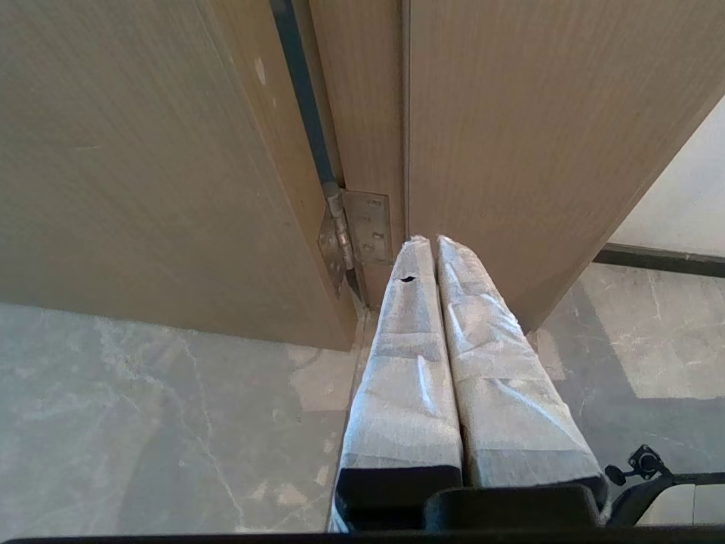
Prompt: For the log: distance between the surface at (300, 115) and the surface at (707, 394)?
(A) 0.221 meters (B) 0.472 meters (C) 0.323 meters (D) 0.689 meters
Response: (D) 0.689 meters

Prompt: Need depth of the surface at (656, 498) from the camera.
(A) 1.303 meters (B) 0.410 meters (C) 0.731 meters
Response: (B) 0.410 meters

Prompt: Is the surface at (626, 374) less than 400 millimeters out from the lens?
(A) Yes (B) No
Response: (B) No

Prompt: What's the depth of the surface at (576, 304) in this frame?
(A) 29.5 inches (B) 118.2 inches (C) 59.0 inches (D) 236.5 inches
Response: (A) 29.5 inches

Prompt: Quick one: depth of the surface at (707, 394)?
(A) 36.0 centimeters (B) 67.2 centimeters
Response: (B) 67.2 centimeters

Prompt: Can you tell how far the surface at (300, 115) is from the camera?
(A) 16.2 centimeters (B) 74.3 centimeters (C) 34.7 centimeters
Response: (C) 34.7 centimeters

